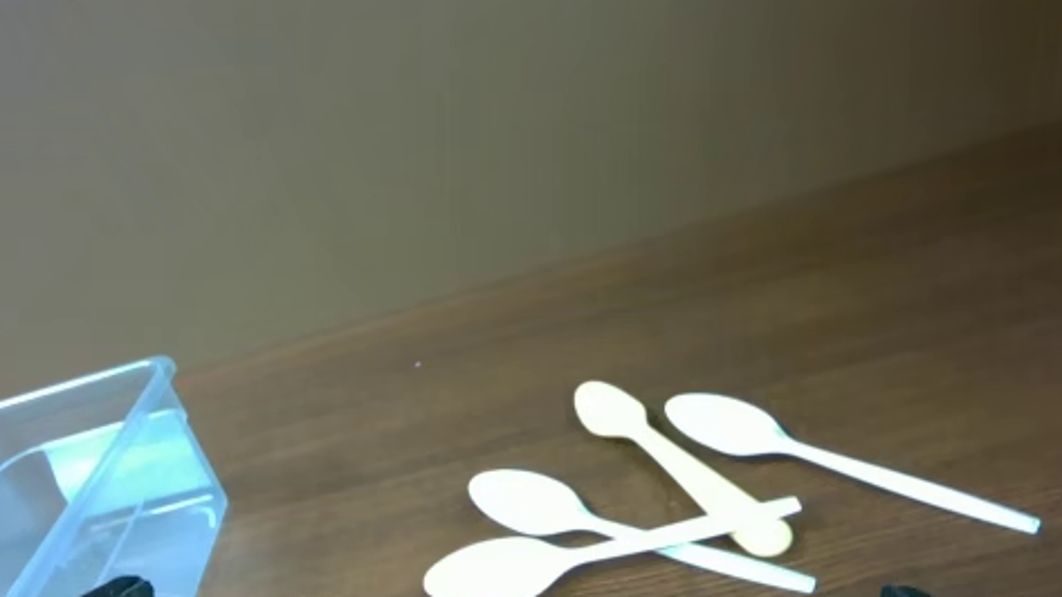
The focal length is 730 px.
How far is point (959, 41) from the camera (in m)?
0.57
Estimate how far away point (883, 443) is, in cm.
35.1
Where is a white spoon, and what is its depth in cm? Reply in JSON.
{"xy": [712, 418], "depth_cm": 39.4}
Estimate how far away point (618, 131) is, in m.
0.58
